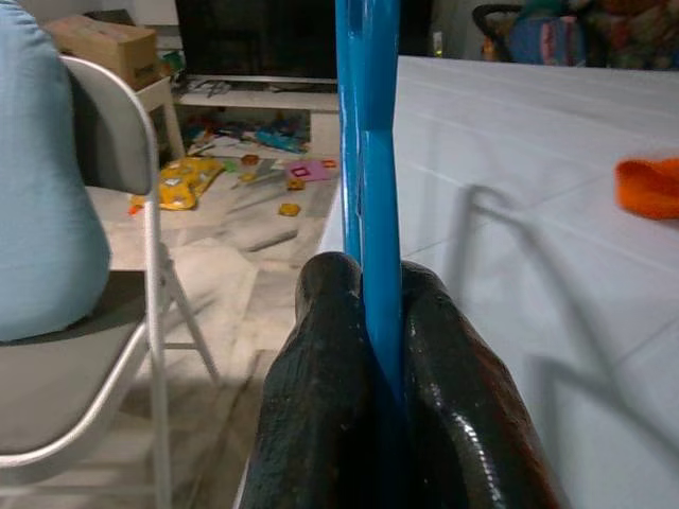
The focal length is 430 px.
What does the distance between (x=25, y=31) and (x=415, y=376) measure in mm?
693

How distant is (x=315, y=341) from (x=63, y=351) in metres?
0.658

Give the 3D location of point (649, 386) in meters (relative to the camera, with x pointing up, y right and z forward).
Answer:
(-0.051, 0.120, 0.168)

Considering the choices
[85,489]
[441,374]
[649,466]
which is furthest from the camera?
[85,489]

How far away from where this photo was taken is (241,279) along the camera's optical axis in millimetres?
1343

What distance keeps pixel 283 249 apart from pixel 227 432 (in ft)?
2.229

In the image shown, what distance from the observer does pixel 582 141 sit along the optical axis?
1.275 ft

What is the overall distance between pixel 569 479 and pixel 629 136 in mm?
382

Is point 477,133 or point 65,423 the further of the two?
point 65,423

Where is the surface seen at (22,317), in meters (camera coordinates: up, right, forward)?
(-0.085, -0.436, 0.583)

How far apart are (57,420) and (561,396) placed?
21.70 inches

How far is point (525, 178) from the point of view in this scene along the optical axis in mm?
321

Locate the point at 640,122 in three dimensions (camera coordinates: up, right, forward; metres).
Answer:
(0.137, 0.306, 0.440)

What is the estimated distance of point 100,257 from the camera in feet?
2.001

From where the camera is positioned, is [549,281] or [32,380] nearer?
[549,281]

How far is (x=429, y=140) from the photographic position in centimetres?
38.5

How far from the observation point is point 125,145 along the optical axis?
2.020ft

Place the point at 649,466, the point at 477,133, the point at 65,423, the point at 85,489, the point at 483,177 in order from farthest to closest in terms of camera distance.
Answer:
the point at 85,489, the point at 65,423, the point at 477,133, the point at 483,177, the point at 649,466

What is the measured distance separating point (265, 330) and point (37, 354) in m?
0.625

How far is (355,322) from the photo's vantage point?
7.0cm

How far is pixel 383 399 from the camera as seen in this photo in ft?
0.218

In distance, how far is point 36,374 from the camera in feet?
1.812
